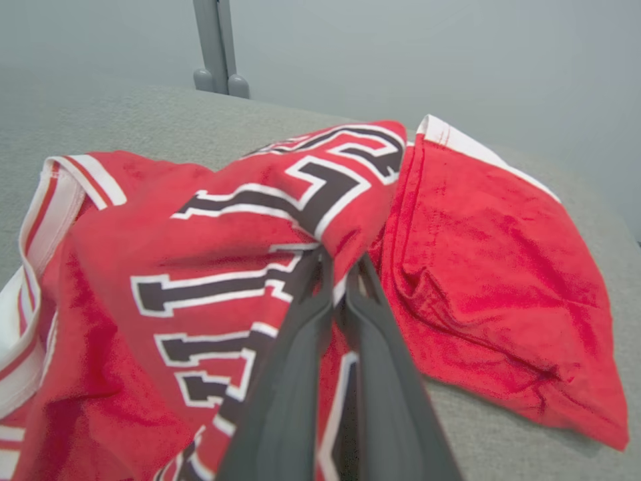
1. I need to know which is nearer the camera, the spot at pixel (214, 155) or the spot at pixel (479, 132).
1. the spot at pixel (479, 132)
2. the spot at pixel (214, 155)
2
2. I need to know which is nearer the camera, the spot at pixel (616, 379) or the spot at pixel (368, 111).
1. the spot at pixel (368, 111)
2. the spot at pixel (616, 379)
2
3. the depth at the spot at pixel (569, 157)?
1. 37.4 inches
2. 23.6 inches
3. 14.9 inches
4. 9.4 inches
2
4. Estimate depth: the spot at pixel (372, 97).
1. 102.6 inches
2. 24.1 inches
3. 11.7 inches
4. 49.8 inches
2
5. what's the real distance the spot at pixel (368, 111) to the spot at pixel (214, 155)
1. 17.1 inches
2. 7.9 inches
1
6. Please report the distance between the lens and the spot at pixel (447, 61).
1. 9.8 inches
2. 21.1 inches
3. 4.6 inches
2
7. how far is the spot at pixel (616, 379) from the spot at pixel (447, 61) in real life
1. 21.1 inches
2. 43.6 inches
1
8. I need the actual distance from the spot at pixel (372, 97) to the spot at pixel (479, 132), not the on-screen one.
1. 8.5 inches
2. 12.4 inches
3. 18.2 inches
1
